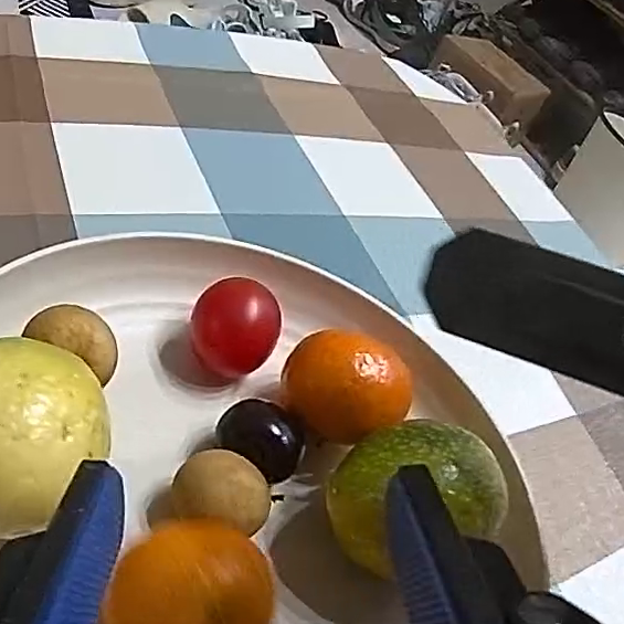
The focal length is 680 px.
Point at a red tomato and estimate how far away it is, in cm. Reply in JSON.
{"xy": [235, 327], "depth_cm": 19.8}
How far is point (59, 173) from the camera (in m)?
0.258
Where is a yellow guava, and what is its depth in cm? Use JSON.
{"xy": [9, 435], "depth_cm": 13.1}
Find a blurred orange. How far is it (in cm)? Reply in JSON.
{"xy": [188, 603], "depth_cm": 12.8}
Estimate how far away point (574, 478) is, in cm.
24.0
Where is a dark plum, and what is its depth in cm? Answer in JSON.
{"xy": [260, 437], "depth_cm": 17.7}
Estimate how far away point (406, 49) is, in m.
1.445
